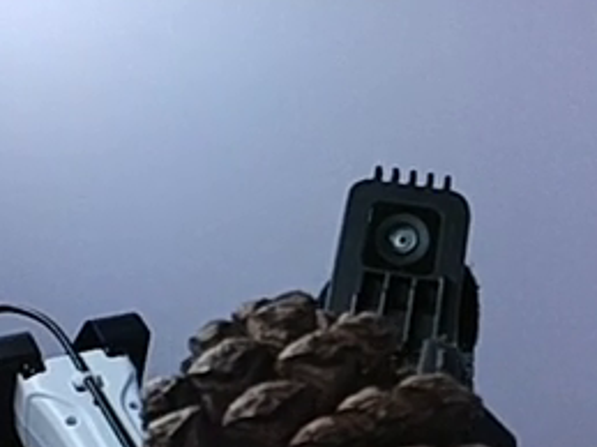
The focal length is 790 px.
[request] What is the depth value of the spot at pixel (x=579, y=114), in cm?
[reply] 71.1
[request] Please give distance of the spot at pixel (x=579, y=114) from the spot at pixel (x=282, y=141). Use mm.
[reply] 283
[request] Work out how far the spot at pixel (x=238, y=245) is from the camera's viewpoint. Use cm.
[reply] 67.2
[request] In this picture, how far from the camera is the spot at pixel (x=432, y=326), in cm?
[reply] 20.6
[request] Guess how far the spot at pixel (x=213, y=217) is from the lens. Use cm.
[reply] 66.8
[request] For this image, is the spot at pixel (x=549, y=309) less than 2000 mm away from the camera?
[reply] yes
